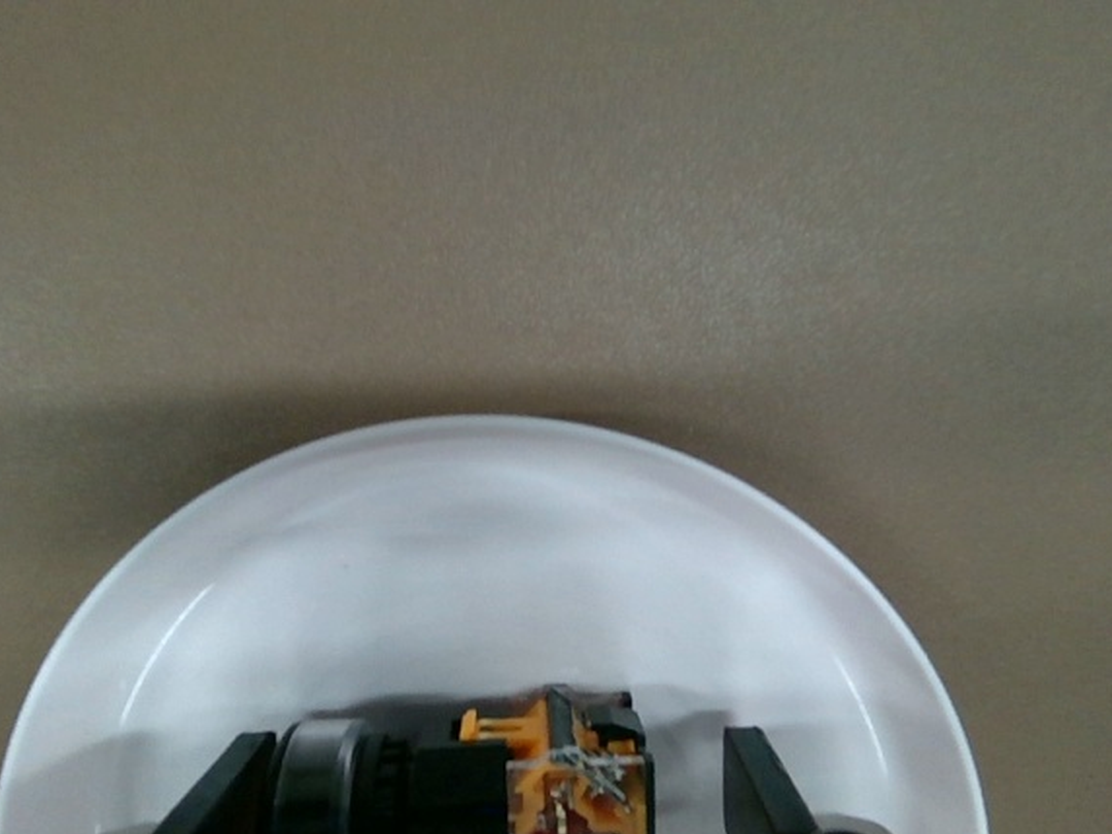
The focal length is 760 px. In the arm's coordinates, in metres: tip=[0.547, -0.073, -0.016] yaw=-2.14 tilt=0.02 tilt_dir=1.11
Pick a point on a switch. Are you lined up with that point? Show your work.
Switch: pixel (568, 827)
Going straight down, the gripper lands at: (501, 743)
Error right in the picture ≈ 0.014 m
Error up in the picture ≈ 0.004 m
Picture right, in the arm's axes = (cos(yaw), sin(yaw)) = (cos(-2.14), sin(-2.14)) = (-0.539, -0.842)
Picture up, in the arm's axes = (-sin(yaw), cos(yaw)) = (0.842, -0.539)
Move = error right * picture right + error up * picture up = 0.014 * (-0.539, -0.842) + 0.004 * (0.842, -0.539) = (-0.004, -0.014) m
New position = tip + move = (0.547, -0.073) + (-0.004, -0.014) = (0.543, -0.087) m
Length of the move = sqrt((-0.004)^2 + (-0.014)^2) = 0.015 m
Lined up (within 0.02 m)? 0.015 < 0.02, so yes
